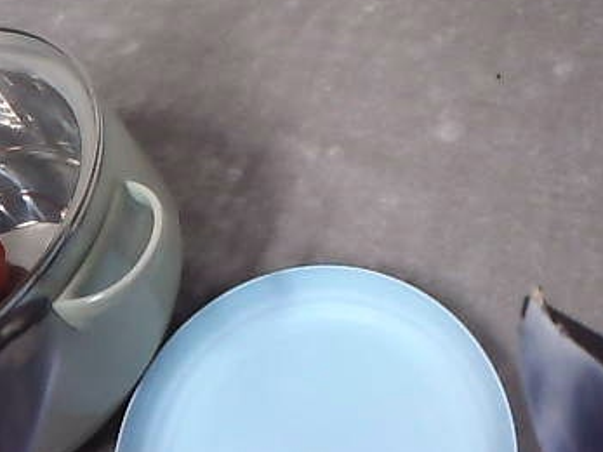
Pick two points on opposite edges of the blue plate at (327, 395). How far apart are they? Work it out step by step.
Physical size: about 19.7 cm
Opposite edges: (122, 425), (513, 425)
Size in pixels = 513 - 122 = 391 px
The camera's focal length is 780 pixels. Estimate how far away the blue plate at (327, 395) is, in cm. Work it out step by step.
Depth = focal length * physical size / size in pixels = 780 * 19.7 / 391 = 39.3 cm
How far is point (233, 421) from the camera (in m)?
0.421
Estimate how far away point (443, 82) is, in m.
0.534
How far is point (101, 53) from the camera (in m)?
0.637
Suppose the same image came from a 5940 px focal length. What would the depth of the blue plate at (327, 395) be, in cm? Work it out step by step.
Depth = focal length * physical size / size in pixels = 5940 * 19.7 / 391 = 299.3 cm
